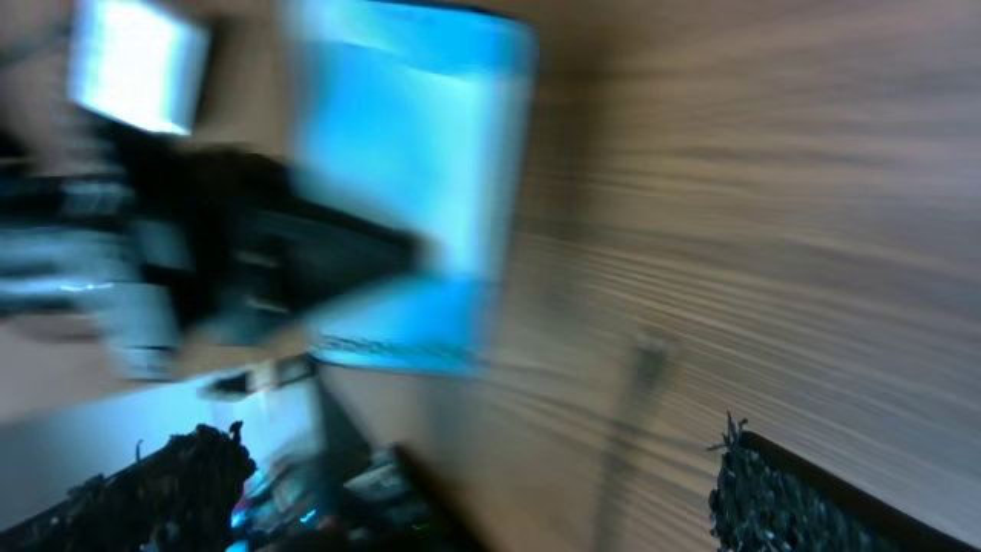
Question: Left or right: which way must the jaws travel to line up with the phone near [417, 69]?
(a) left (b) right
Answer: a

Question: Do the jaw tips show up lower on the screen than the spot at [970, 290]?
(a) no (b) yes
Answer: b

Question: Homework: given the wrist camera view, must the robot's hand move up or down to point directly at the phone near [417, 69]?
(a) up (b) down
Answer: a

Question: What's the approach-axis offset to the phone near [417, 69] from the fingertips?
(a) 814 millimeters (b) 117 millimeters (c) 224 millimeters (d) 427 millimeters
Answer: b

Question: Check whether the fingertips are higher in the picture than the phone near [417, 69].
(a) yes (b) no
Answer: b

